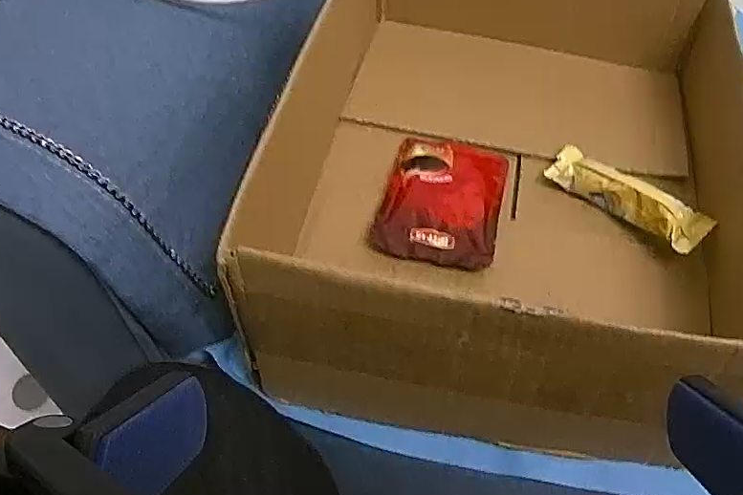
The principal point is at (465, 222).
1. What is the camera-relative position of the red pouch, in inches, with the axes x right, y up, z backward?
-0.1, 0.0, -18.7
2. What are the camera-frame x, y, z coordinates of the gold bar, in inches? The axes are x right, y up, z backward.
5.0, 0.1, -18.6
